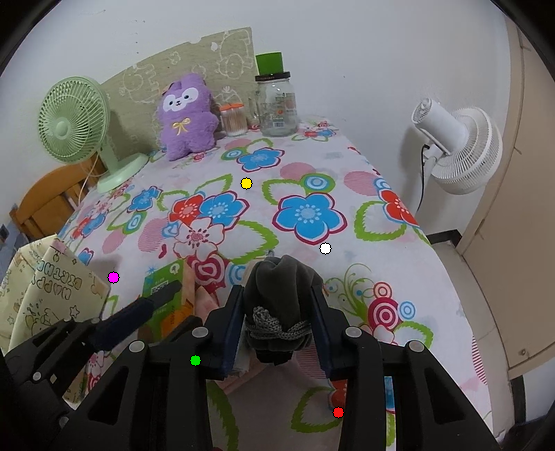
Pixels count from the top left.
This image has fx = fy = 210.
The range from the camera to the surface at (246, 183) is 30.3 centimetres.
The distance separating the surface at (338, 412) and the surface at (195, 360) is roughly 11.0 centimetres.
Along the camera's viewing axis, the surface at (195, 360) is 6.2 centimetres out.
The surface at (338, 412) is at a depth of 10.3 centimetres.
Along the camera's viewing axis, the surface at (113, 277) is 21.1 centimetres out.
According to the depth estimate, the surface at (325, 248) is 20.4 centimetres from the camera.
